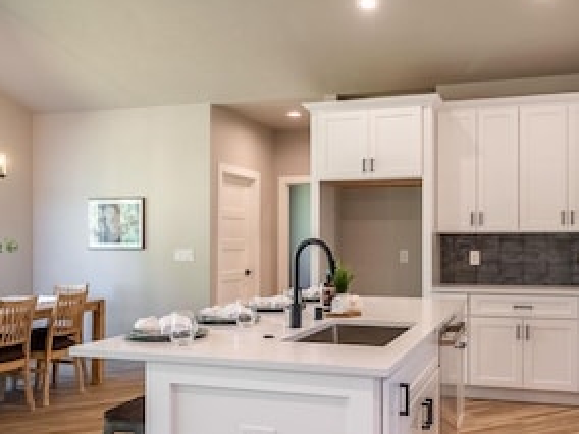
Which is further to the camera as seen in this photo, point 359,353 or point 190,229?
point 190,229

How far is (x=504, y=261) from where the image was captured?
545cm

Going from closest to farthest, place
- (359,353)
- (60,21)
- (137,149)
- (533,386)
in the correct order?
(359,353), (533,386), (60,21), (137,149)

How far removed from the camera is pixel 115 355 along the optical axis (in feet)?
6.81

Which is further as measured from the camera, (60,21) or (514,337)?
(60,21)

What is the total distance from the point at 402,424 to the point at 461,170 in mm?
3474

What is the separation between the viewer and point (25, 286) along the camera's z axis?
23.8 ft

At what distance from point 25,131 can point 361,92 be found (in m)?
3.90

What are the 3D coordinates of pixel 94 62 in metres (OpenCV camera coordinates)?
(-1.85, -1.47, 6.25)

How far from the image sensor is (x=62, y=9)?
558 cm

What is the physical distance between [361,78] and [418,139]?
0.97m

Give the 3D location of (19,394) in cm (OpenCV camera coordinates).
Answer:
(-226, 150, 534)

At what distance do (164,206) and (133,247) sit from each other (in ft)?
1.90

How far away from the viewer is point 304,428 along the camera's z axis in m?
1.95

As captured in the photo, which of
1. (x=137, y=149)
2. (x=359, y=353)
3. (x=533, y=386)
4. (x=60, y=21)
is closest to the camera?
(x=359, y=353)

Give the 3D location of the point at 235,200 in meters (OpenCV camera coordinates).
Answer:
(-0.59, -0.17, 7.17)

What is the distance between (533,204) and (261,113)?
10.8ft

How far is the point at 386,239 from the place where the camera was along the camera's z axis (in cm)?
623

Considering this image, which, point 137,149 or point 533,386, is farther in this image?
point 137,149

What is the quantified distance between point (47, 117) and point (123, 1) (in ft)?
8.32

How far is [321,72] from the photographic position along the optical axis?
5882 mm

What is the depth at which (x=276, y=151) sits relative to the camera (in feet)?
26.5

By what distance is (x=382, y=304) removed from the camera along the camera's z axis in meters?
3.56
